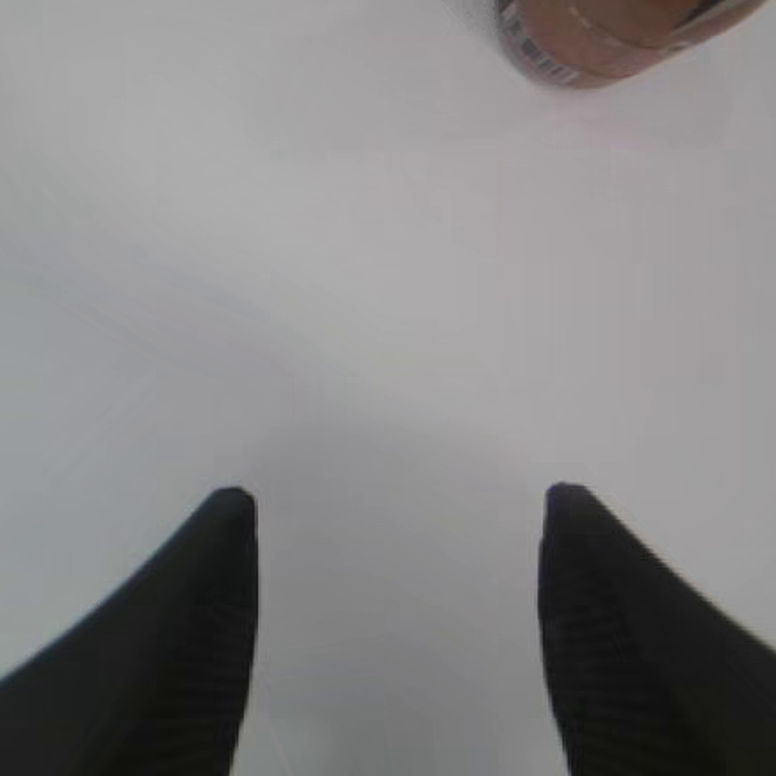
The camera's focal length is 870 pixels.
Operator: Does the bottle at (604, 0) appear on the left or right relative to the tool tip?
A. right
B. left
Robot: A. right
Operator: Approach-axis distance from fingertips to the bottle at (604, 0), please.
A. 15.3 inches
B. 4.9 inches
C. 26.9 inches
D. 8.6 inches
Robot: B. 4.9 inches
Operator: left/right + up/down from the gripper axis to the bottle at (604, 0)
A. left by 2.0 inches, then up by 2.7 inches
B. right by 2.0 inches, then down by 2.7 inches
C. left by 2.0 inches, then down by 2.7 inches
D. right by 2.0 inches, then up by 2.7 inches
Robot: D. right by 2.0 inches, then up by 2.7 inches
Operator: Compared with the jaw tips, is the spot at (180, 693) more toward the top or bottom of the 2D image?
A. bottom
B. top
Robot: A. bottom
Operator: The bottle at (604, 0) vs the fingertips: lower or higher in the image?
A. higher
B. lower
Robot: A. higher
